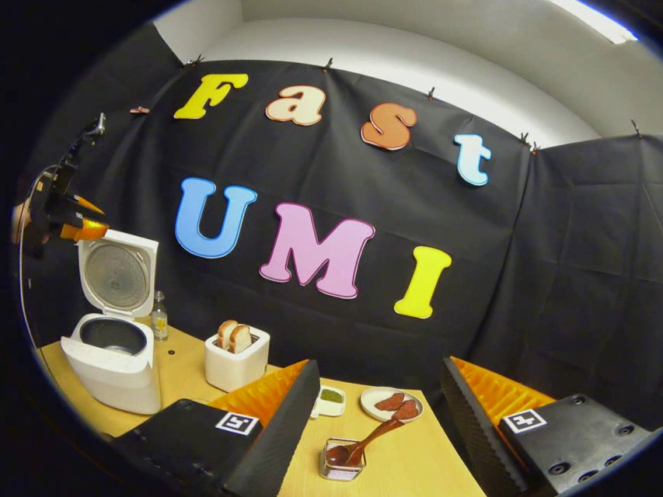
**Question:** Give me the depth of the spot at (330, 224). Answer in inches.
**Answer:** About 34.7 inches.

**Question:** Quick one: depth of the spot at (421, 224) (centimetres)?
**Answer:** Its depth is about 89.0 centimetres.

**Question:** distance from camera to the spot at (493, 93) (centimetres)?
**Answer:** Depth: 98.0 centimetres.

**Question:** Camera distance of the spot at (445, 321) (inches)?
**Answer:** Maybe 34.6 inches.

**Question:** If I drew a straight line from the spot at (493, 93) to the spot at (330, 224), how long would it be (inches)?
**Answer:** Best guess: 53.5 inches.

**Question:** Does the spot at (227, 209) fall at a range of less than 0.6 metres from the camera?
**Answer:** Nope

